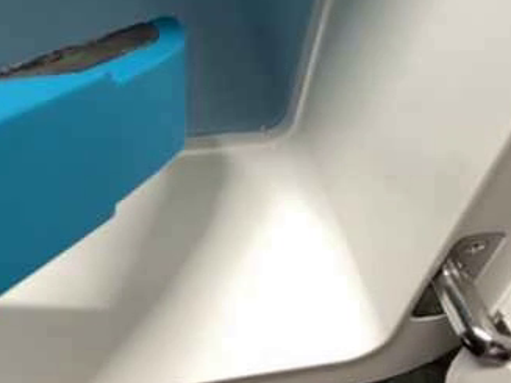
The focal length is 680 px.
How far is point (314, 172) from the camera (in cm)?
21.4
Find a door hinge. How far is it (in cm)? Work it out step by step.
Pixel: (482, 332)
Opposite edges: (463, 238), (487, 361)
Span in the image = sqrt((487 - 463)**2 + (361 - 238)**2) = 125 px
Real span ~ 2.8 cm
Distance = focal length * real span / span in the image = 680 * 2.8 / 125 = 15.2 cm
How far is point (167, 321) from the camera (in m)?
0.183
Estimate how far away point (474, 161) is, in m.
0.137
